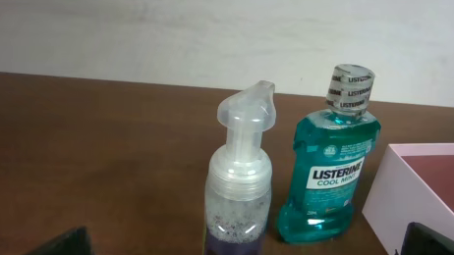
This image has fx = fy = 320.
For reaching the teal mouthwash bottle, does the box @ <433, 177> go up or down in the picture?
Answer:
Up
Can you say whether the box @ <433, 177> must move left to come in line with the gripper, which is not moving? Write 1 for yes and 0 for no.
Answer:
1
Which horizontal direction in the frame leads the box @ <433, 177> to the teal mouthwash bottle?
Answer:
Left
